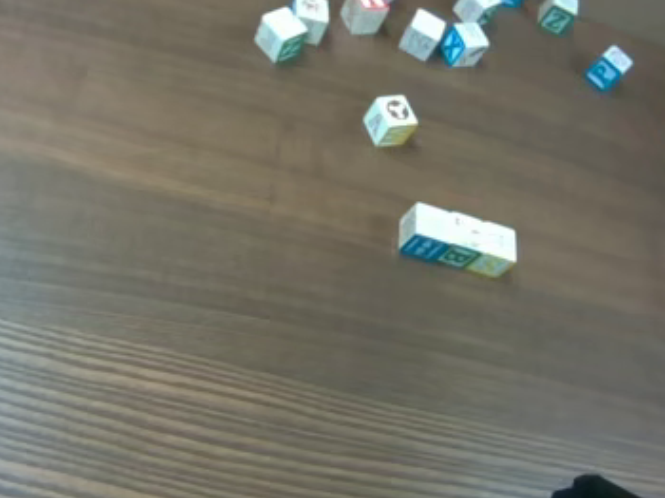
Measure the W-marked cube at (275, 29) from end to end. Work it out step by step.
True size: about 4.4 cm
Edge pixels: (262, 16), (298, 52)
Size in the image = sqrt((298 - 262)^2 + (52 - 16)^2) = 51 px
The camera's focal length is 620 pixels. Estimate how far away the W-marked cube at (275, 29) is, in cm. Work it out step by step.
Distance from the camera = focal length * true size / size in the image = 620 * 4.4 / 51 = 53.5 cm
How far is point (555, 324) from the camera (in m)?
0.509
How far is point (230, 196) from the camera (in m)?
0.470
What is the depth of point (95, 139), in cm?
45.8
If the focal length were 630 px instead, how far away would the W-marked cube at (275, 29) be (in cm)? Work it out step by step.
Distance from the camera = focal length * true size / size in the image = 630 * 4.4 / 51 = 54.4 cm
